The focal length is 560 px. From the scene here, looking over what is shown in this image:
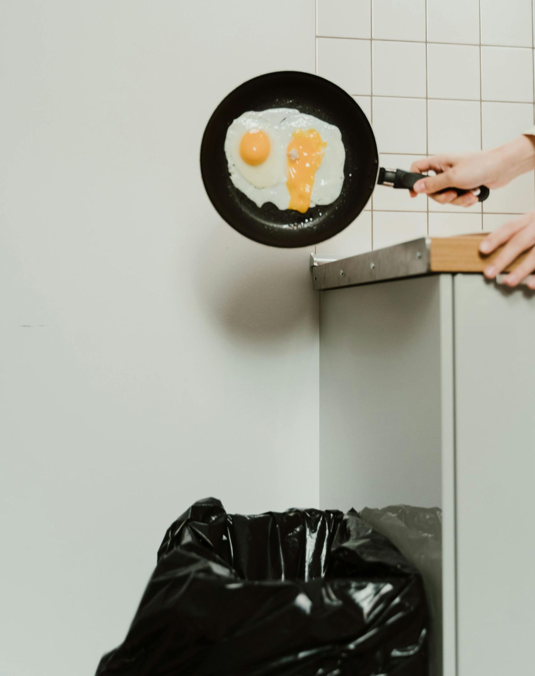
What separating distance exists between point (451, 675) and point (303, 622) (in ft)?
0.81

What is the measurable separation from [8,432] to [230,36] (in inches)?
42.3

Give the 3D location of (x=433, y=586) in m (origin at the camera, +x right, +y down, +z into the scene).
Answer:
(0.24, 0.36, 0.81)

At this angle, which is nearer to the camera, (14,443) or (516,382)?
(516,382)

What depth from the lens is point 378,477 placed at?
1009 mm

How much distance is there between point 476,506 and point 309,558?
1.17 feet

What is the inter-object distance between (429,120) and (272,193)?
60 cm

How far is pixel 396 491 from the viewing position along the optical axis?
0.92m

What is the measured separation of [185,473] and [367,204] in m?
0.80

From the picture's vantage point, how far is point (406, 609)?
0.74 metres

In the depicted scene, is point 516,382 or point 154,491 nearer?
point 516,382

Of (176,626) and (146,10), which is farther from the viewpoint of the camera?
(146,10)

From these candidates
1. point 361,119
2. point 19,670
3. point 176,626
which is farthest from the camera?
point 19,670

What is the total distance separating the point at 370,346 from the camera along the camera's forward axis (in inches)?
41.3

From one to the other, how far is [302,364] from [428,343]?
0.60m

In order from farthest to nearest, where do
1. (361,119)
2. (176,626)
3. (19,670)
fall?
(19,670), (361,119), (176,626)

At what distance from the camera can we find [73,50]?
1.31 meters

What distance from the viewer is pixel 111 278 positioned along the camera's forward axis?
1.33 meters

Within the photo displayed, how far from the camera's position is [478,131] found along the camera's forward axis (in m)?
1.42

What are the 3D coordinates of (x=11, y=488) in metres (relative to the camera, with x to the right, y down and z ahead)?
(-0.60, 0.35, 1.31)

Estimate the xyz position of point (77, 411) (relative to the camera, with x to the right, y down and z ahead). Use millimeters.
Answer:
(-446, 172, 1326)

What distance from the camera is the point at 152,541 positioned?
53.1 inches

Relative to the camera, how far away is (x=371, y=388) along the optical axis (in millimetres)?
1040
